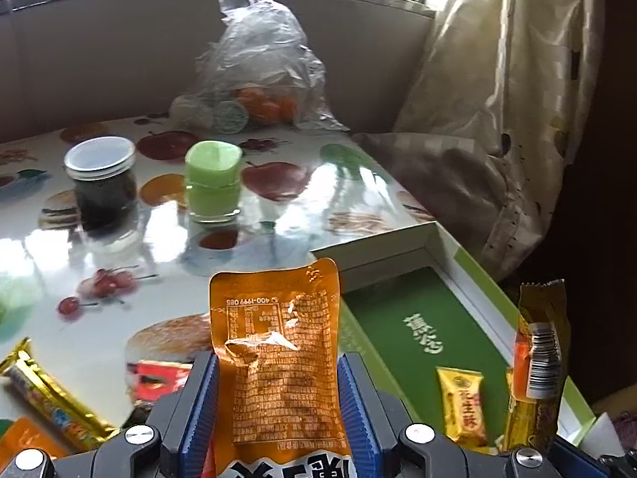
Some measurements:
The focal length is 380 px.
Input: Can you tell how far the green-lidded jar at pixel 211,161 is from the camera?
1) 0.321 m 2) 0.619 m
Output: 1
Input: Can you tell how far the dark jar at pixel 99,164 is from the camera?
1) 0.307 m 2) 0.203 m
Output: 1
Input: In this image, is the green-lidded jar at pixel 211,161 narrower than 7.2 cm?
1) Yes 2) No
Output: 1
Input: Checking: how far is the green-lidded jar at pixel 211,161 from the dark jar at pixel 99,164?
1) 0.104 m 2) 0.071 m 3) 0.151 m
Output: 1
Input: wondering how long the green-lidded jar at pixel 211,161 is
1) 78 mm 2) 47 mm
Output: 1
